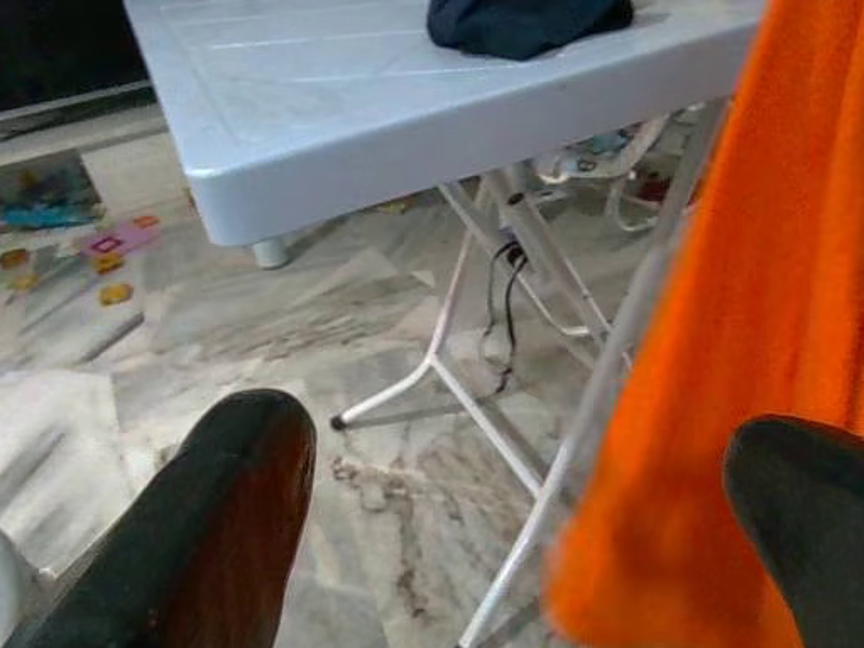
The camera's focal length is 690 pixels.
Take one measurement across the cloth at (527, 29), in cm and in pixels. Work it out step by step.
True size: about 12.4 cm
Edges: (428, 29), (612, 29)
Size in the image = 612 - 428 = 184 px
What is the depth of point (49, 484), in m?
1.26
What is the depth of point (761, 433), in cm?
9.7
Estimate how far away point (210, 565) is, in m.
0.06
